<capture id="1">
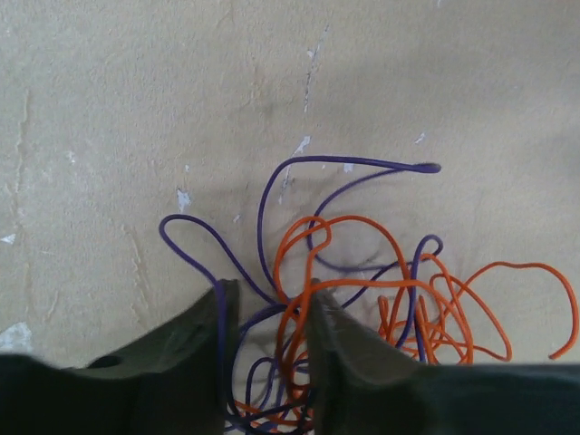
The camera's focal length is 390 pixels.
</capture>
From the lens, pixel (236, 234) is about 16cm away.
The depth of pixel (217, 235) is 16cm.
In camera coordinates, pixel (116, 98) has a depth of 14cm.
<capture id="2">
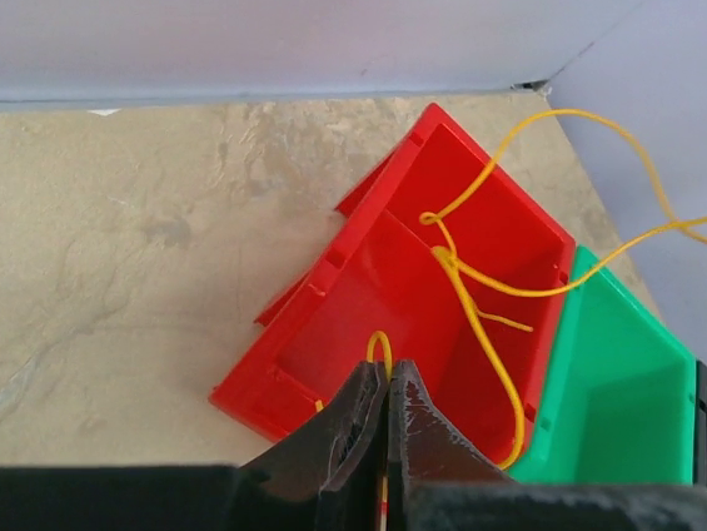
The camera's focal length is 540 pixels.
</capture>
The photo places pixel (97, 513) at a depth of 3cm.
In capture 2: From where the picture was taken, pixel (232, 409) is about 22cm away.
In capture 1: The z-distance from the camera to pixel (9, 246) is 14cm.
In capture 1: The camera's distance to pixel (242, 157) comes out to 16cm.
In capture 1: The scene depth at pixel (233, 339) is 12cm.
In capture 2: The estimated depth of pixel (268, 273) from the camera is 29cm.
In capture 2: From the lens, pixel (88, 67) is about 27cm away.
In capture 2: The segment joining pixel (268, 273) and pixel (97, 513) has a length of 26cm.
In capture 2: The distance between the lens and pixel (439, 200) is 32cm.
